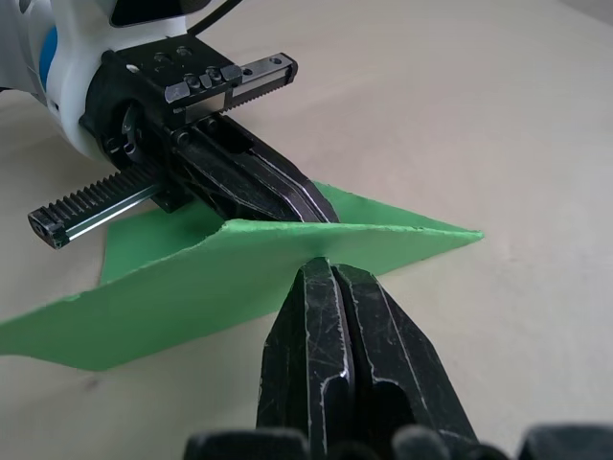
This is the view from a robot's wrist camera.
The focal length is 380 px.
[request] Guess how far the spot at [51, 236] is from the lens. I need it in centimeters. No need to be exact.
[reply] Roughly 11 centimeters.
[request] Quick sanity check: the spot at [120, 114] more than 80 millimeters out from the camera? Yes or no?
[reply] Yes.
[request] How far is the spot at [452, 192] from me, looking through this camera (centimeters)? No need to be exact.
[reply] Its depth is about 16 centimeters.
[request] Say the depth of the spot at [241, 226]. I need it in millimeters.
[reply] 78 millimeters, roughly.
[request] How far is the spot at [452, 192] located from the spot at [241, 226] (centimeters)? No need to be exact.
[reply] roughly 11 centimeters
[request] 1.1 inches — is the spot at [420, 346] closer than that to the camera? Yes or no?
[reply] No.
